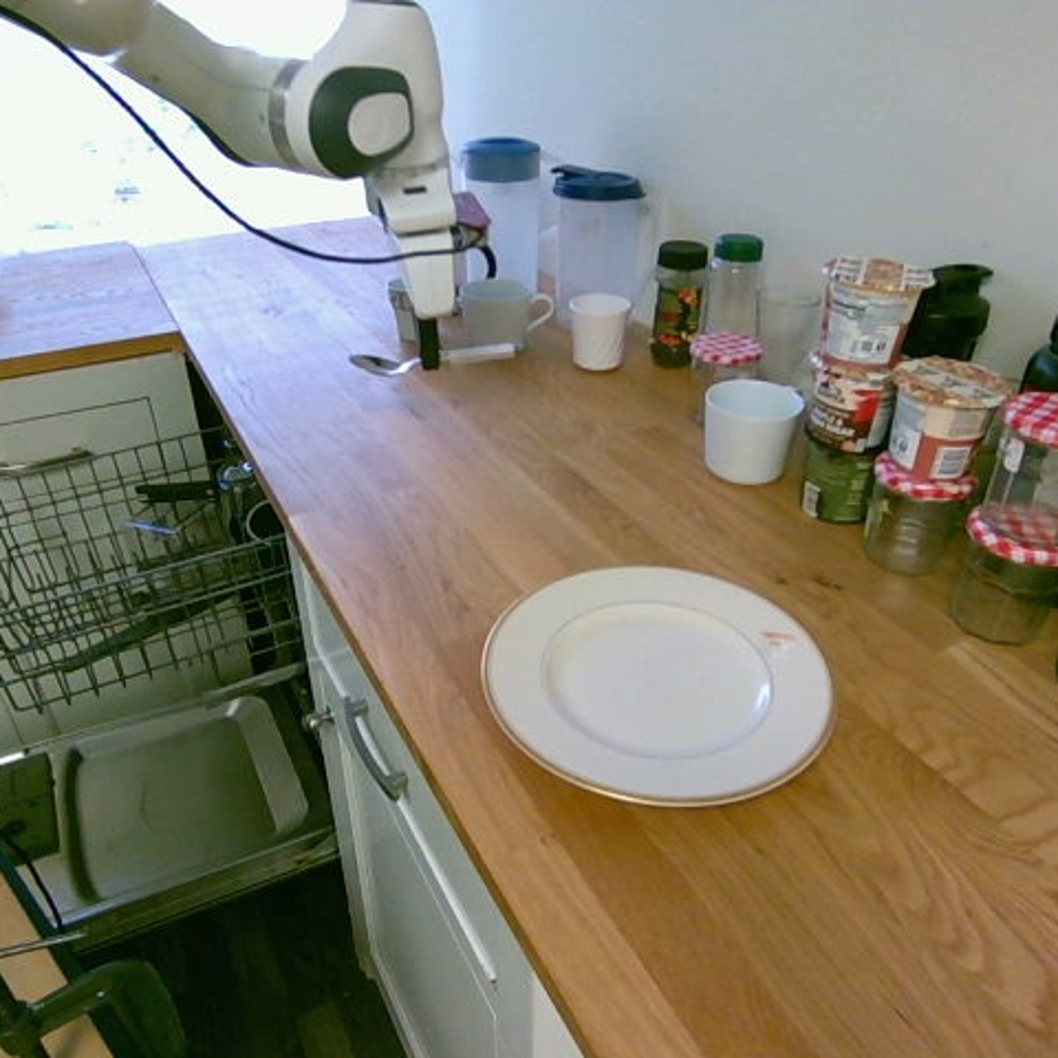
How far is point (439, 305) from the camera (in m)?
0.80
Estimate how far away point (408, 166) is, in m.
0.78
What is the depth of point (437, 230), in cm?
78.4
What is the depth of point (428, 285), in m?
0.79
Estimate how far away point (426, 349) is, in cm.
92.4
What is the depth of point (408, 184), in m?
0.78
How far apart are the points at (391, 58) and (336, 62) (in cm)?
5.6
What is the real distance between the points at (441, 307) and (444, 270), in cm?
3.5
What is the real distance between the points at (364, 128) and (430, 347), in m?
0.26
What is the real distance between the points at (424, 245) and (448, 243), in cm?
2.2
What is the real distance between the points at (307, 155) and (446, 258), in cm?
14.8
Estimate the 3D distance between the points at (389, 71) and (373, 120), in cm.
4.5
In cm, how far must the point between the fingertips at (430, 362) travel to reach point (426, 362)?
1.2
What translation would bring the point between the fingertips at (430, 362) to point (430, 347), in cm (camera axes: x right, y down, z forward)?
0.3, -1.2, -2.5
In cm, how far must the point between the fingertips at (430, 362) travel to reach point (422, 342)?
3.6
